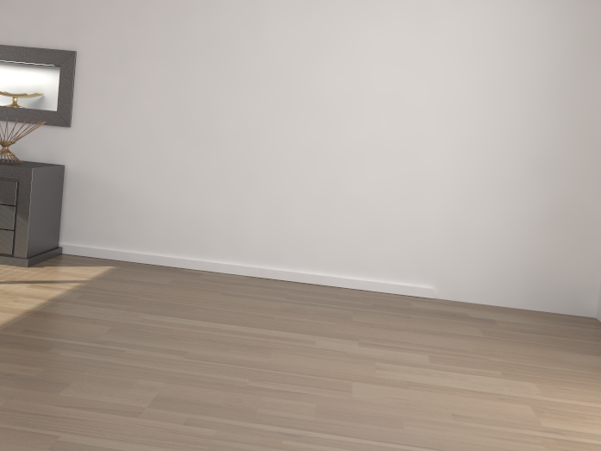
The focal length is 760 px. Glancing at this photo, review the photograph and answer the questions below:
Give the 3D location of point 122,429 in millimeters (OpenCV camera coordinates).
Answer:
(-558, 634, 2397)

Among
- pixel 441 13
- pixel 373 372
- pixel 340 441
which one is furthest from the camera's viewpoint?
pixel 441 13

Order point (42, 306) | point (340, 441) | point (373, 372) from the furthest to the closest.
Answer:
point (42, 306)
point (373, 372)
point (340, 441)

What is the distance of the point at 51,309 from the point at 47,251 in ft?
4.26

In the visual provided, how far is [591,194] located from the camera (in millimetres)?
4826

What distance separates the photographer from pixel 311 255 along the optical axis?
197 inches

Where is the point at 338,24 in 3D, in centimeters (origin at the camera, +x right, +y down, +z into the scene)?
(24, -128, 484)

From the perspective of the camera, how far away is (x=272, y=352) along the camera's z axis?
3.40m

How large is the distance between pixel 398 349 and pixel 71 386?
1598 mm

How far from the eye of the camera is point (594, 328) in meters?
4.59

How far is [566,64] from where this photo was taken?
4751mm

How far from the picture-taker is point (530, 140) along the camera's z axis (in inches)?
190

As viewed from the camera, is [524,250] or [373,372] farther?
[524,250]

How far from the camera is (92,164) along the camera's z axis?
5.07 metres

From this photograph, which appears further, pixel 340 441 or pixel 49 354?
pixel 49 354

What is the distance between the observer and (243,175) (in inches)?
197

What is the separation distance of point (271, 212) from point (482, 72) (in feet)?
5.26

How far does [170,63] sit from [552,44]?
241 cm

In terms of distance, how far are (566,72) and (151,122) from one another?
8.70 feet

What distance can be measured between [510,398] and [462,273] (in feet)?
6.12

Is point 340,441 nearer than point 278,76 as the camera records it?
Yes

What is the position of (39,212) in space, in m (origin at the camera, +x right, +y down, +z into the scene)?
(-1.63, -0.08, 4.70)

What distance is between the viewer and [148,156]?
503 cm
